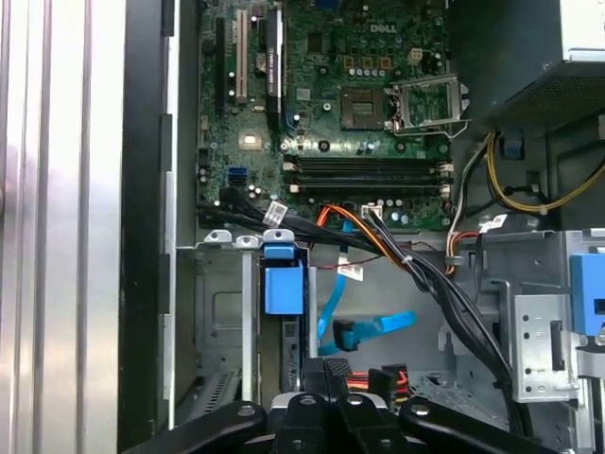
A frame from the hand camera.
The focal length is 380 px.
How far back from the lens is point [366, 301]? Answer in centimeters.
37.3 cm
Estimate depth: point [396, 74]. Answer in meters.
0.368 m
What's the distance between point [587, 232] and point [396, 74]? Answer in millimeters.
230 mm
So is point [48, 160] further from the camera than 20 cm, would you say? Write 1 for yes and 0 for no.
1
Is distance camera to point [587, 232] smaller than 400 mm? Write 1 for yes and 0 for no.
1
